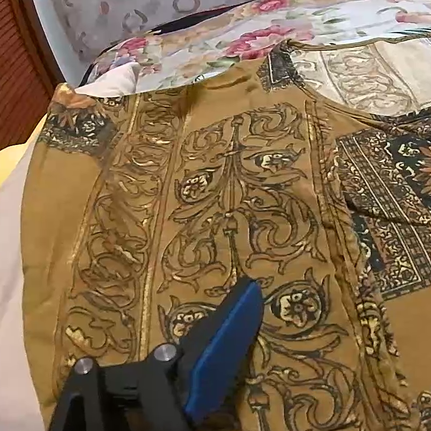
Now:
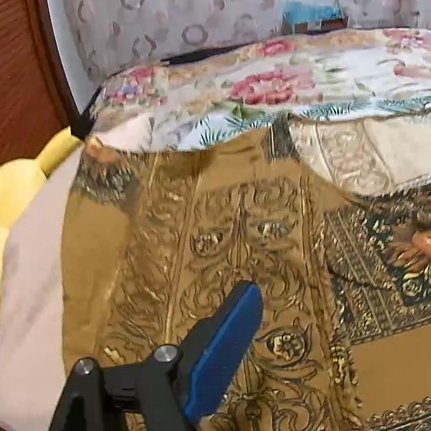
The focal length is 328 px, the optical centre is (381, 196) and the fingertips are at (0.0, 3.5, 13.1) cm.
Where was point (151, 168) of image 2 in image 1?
[131, 112]
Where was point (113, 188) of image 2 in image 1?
[83, 134]
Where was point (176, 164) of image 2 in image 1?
[160, 105]
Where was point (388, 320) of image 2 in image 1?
[429, 264]
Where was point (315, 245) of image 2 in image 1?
[327, 175]
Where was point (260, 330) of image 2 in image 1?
[263, 290]
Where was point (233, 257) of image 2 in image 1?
[226, 198]
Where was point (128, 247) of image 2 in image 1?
[97, 198]
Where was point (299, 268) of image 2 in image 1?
[308, 204]
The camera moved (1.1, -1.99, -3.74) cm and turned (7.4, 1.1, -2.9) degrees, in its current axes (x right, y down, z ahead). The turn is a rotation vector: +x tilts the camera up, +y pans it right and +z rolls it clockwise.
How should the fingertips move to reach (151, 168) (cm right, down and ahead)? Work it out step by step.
Match in image 1: (131, 112)
Lens distortion: too large to triangulate
Estimated depth: about 19.5 cm
Right of the camera: about -16.8 cm
Down from the camera: about -2.0 cm
From the fingertips = (right, down, depth) - fingertips = (-16.8, -2.0, 19.5) - (0.0, 3.5, 13.1) = (-16.8, -5.5, 6.4) cm
Would closing now pinch that exact spot? no
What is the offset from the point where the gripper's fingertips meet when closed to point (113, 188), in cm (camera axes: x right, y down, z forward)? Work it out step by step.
Match in image 1: (83, 134)
Lens distortion: too large to triangulate
Estimated depth: about 15.2 cm
Right of the camera: about -16.6 cm
Down from the camera: about -0.5 cm
From the fingertips = (right, down, depth) - fingertips = (-16.6, -0.5, 15.2) - (0.0, 3.5, 13.1) = (-16.6, -4.0, 2.1) cm
Would closing now pinch that exact spot? no
